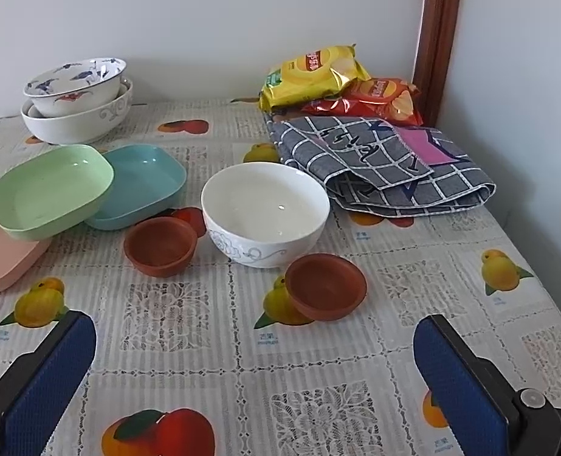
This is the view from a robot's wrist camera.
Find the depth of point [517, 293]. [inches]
13.9 in
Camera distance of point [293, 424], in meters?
0.251 m
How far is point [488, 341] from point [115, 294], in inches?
14.1 in
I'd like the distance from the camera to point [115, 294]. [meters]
0.326 m
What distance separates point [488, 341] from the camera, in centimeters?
30.8 cm
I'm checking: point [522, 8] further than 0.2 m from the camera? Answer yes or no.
Yes
